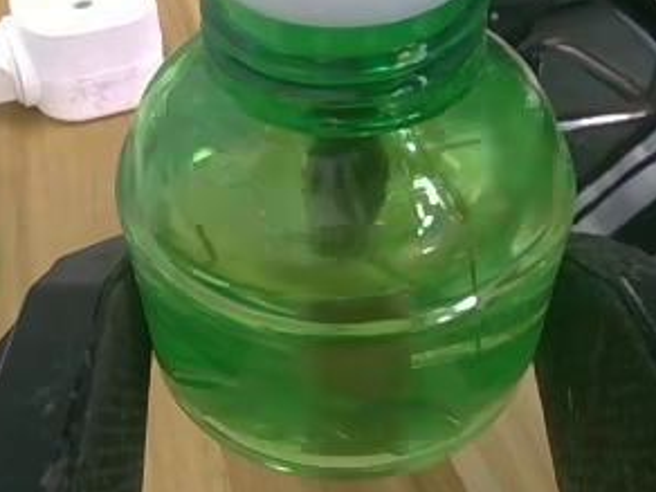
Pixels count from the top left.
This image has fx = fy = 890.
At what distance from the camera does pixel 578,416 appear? 85 millimeters
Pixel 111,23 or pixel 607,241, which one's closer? pixel 607,241
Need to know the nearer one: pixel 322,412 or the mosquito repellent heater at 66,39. pixel 322,412
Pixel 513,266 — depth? 76 millimeters
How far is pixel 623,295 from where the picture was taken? 77 millimeters
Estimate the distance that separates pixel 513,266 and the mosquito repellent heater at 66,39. 273 millimeters
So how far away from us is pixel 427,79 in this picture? 67 millimeters
